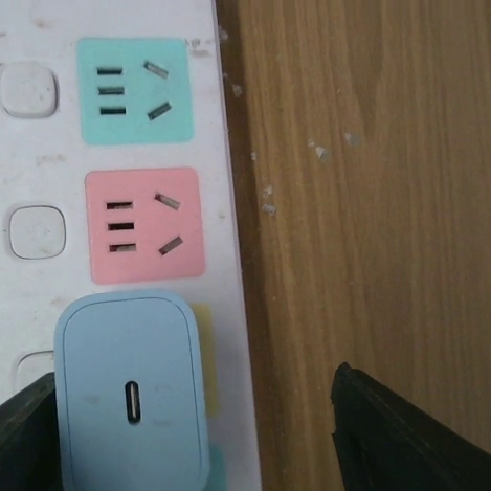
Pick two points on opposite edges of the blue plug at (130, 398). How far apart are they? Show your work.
Real size ~ 2.7 cm
Edges: (58, 404), (203, 393)
Size in the image = sqrt((203 - 58)**2 + (404 - 393)**2) = 145 px
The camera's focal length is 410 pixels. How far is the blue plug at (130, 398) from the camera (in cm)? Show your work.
Depth = focal length * real size / size in the image = 410 * 2.7 / 145 = 7.6 cm
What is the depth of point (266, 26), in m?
0.169
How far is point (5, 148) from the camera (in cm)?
11.7
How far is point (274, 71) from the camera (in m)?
0.168
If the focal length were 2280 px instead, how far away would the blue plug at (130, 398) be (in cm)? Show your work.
Depth = focal length * real size / size in the image = 2280 * 2.7 / 145 = 42.5 cm
